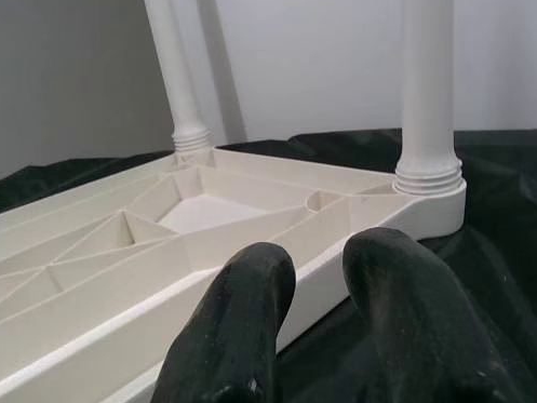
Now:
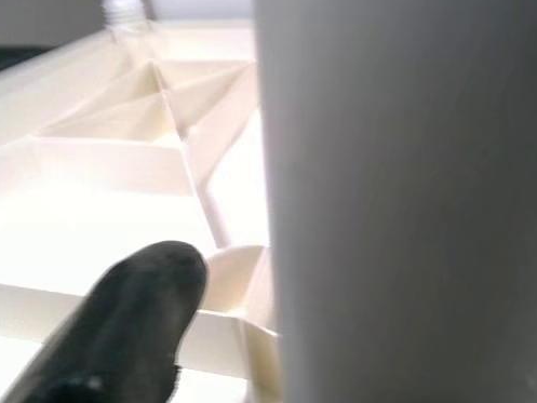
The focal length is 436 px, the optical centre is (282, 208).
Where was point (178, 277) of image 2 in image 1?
on the gripper
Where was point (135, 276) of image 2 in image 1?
on the gripper
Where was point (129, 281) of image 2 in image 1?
on the gripper
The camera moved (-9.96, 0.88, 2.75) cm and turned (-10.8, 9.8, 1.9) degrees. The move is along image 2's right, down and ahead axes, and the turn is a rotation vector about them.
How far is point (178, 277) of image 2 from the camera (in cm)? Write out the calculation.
In image 1: it moves with the camera, so can't triangulate
Depth: about 8.5 cm
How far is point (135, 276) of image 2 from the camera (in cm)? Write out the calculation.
In image 1: it moves with the camera, so can't triangulate
Depth: about 7.5 cm
